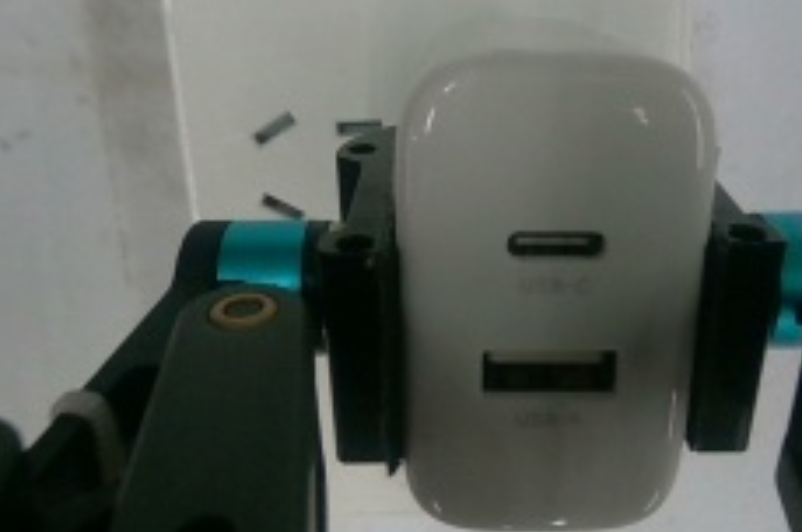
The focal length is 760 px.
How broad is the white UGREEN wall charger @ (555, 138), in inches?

1.2 inches

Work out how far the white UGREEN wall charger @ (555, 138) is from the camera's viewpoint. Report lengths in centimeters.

7.3 centimeters

